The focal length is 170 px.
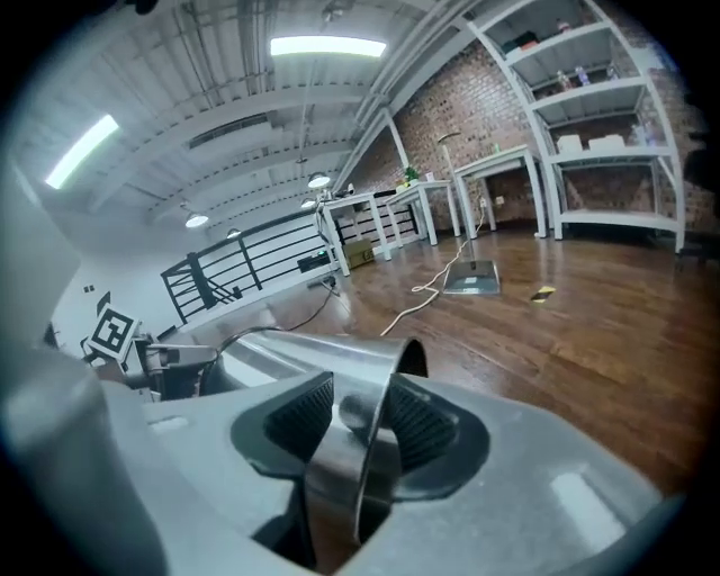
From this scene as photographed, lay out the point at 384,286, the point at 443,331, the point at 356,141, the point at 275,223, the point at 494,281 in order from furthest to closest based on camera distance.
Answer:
the point at 356,141, the point at 275,223, the point at 384,286, the point at 494,281, the point at 443,331

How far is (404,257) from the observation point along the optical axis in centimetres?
175.1

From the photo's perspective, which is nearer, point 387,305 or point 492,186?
point 387,305

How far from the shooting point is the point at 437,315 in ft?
1.853

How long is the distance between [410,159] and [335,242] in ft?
7.589

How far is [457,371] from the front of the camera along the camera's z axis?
1.080 ft

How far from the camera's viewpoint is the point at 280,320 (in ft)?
3.393

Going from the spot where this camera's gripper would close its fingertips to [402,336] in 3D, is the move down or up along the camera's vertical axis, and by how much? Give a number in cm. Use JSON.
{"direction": "down", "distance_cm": 10.4}

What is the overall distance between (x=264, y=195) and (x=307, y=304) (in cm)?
521.3

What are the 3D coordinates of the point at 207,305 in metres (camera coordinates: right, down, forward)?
(-2.909, 0.334, 2.490)

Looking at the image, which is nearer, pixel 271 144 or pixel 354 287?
pixel 354 287

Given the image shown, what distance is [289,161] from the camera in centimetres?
318.0

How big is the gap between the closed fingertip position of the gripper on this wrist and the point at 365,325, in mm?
567

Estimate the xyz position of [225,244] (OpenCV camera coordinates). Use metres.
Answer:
(-1.856, -0.579, 1.874)

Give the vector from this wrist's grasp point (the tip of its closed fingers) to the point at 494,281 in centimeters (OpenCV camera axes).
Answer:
(57.8, -7.8, 52.2)

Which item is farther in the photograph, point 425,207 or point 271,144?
point 271,144

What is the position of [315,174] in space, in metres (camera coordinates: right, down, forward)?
(-1.046, -2.473, 3.235)

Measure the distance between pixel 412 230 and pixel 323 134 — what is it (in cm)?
300.8

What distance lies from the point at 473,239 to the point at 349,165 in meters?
4.407

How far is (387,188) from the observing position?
343.2 cm

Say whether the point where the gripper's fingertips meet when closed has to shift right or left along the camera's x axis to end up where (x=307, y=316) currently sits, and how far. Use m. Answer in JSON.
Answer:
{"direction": "left", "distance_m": 0.315}

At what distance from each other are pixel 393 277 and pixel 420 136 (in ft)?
8.499

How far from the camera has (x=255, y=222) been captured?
203.75 inches

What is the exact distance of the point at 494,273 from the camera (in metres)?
0.633

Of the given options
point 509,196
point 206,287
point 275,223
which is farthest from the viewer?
point 206,287

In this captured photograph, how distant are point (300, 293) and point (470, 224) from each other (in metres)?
1.923

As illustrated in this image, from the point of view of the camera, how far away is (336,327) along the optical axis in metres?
0.714
